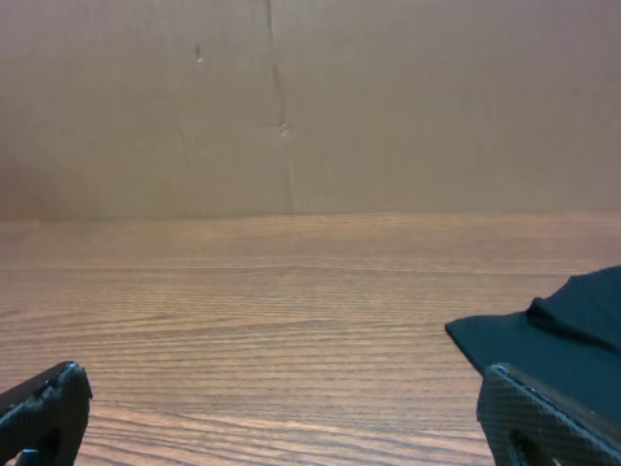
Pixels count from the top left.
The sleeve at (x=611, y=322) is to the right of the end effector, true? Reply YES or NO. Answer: YES
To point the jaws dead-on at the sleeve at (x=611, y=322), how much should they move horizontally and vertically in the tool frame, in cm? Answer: 27.5 centimeters to the right, 14.5 centimeters down
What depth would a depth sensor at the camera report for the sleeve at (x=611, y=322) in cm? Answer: About 35.0 centimeters
